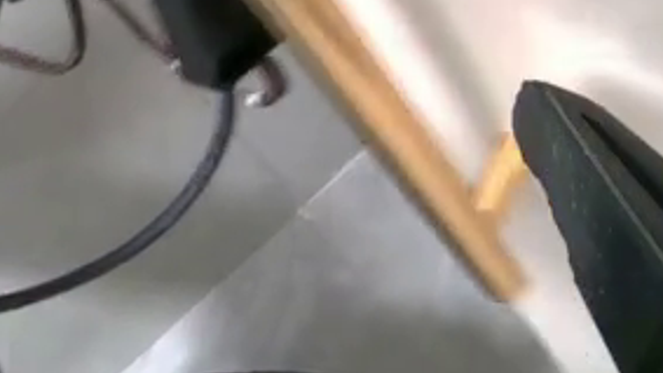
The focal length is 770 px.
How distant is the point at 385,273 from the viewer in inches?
37.41

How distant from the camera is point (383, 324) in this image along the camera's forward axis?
90.6 centimetres

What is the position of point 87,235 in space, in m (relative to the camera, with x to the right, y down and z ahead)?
(-0.268, 0.056, 0.828)

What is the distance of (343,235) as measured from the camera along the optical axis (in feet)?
3.241

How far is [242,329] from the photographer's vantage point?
0.969 m

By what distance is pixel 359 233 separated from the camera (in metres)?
0.985

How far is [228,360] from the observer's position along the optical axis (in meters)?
0.962

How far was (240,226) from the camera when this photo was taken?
37.68 inches

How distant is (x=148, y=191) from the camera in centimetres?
83.1

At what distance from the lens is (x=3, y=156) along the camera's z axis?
718 millimetres

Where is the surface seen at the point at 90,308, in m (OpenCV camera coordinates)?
(-0.292, 0.150, 0.916)

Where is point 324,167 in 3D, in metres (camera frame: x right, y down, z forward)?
(-0.012, -0.025, 1.005)
